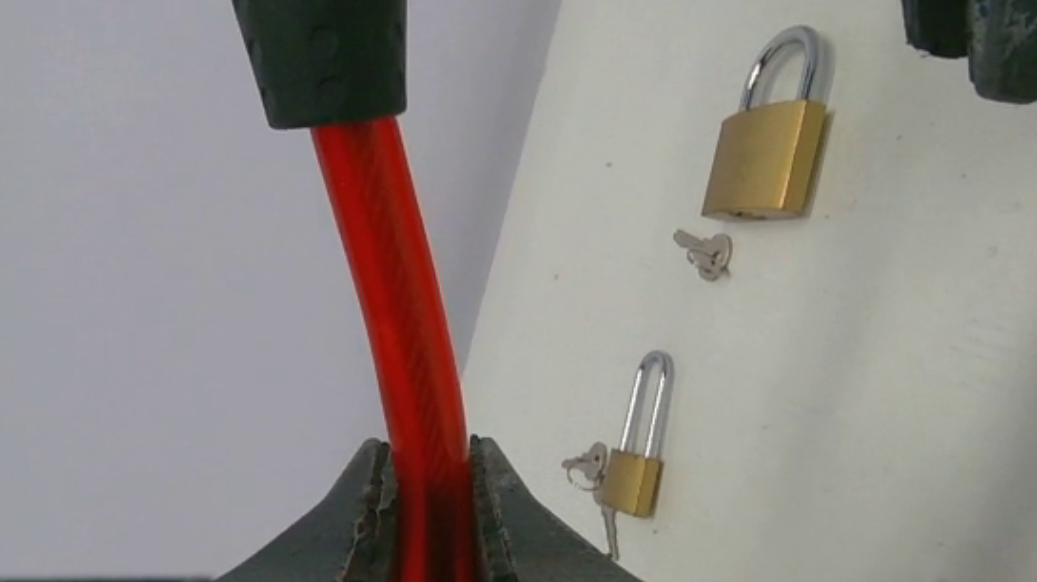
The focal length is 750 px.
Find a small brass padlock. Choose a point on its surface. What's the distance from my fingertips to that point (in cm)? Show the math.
Where the fingertips would meet: pixel (440, 453), depth ≈ 14.9 cm
Small brass padlock: pixel (763, 170), depth ≈ 27.1 cm
Ahead = object depth - fingertip depth = 27.1 - 14.9 = 12.2 cm
Right of the fingertips ≈ 11.8 cm
Down from the fingertips ≈ -8.9 cm
Straight-line distance = sqrt(ahead^2 + right^2 + down^2) = sqrt(12.2^2 + 11.8^2 + (-8.9)^2) = 19.2 cm
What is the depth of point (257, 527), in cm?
62.5
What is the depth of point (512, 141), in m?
0.577
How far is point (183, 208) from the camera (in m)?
0.539
